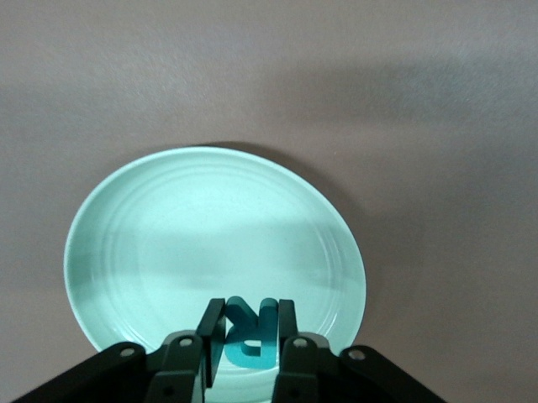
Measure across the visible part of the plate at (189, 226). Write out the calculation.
True size ≈ 18.6 cm
Edges: (65, 249), (358, 249)
Size in pixels = 358 − 65 = 293 px
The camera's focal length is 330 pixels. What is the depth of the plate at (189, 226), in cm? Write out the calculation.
Distance = focal length × true size ÷ size in pixels = 330 × 18.6 ÷ 293 = 20.9 cm
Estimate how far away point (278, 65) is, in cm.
19.2
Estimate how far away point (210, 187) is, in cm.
21.0
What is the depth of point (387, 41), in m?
0.186
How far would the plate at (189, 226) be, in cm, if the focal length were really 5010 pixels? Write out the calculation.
Distance = focal length × true size ÷ size in pixels = 5010 × 18.6 ÷ 293 = 318.0 cm
